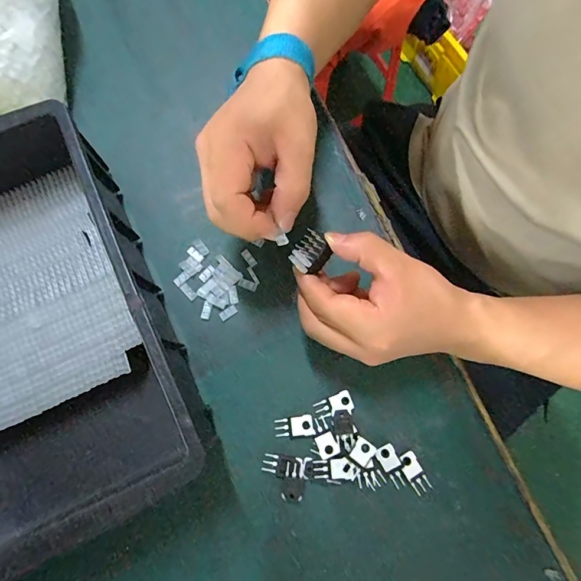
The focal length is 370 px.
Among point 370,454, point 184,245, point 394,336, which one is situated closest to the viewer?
point 394,336

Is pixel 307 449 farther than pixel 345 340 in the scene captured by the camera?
Yes

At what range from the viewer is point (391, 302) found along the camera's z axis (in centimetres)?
24.6

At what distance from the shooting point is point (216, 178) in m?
0.232

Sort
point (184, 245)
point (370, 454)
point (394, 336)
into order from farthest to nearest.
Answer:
point (184, 245) → point (370, 454) → point (394, 336)

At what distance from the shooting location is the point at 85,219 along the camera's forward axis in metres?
0.317

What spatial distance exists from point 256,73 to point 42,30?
230 mm

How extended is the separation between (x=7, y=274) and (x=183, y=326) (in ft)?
0.479

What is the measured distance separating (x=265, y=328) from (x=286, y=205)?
116 millimetres

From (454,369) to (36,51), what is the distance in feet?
1.507

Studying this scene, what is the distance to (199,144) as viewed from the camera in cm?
24.8

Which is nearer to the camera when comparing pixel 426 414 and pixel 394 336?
pixel 394 336

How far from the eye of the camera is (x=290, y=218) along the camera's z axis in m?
0.258

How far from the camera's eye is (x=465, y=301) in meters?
0.269

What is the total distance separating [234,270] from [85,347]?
133 millimetres

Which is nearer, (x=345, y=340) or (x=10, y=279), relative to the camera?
(x=345, y=340)

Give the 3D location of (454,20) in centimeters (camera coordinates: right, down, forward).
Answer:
(49.1, -80.7, 112.0)

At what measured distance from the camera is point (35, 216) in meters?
0.316

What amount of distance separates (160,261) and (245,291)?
0.082 meters

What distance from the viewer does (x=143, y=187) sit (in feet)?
1.167

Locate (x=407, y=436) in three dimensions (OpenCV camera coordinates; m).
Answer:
(0.093, 0.116, 0.297)

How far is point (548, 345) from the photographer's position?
261 mm

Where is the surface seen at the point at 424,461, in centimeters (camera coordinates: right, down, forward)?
(10.5, 13.5, 29.5)
